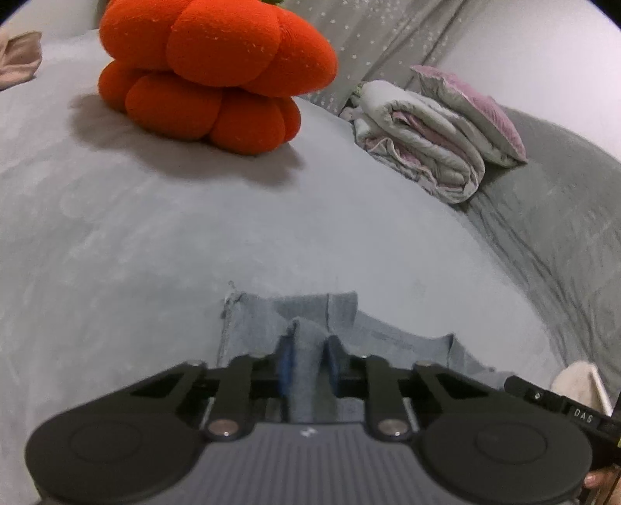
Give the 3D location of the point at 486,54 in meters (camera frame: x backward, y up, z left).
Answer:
(-1.320, 1.531, -1.257)

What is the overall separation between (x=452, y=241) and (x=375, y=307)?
1.580 ft

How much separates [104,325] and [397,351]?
22.3cm

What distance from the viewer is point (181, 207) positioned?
24.8cm

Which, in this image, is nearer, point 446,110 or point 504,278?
point 504,278

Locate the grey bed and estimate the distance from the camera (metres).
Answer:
(155, 233), 0.209 metres

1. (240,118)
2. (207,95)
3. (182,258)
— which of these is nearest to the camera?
(182,258)

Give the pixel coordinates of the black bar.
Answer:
(581, 418)

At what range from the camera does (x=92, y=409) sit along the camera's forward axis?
0.055 meters

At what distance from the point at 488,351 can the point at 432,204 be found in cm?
60.3

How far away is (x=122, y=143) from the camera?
0.881 ft

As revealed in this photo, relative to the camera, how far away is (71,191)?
0.601ft

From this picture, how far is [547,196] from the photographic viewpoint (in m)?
0.770

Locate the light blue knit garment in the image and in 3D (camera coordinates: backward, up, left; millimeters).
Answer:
(271, 318), at (-196, -32, 25)

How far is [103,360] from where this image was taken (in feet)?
0.410

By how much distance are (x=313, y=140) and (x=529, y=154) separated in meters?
0.958

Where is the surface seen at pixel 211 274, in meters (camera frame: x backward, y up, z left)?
(-0.214, -0.003, 0.075)

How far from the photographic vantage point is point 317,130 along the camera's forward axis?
784 millimetres

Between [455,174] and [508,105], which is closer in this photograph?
[455,174]

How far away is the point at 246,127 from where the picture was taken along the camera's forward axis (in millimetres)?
360
